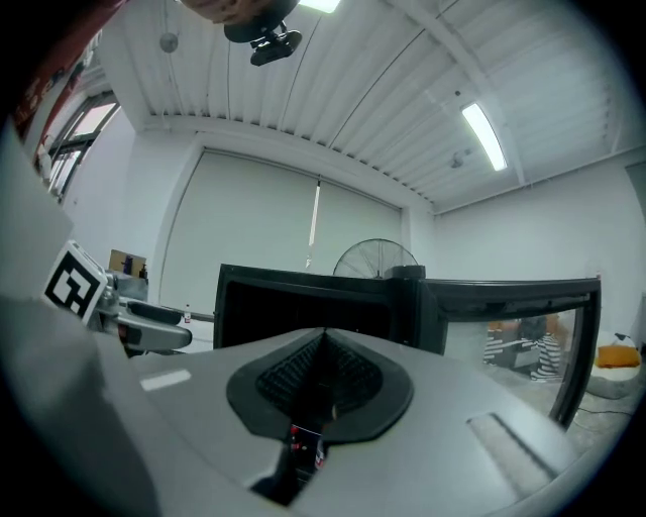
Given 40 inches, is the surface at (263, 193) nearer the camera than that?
No.
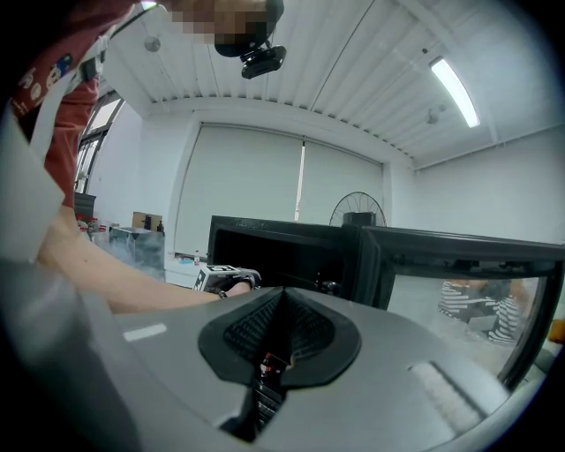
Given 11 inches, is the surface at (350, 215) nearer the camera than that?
Yes.
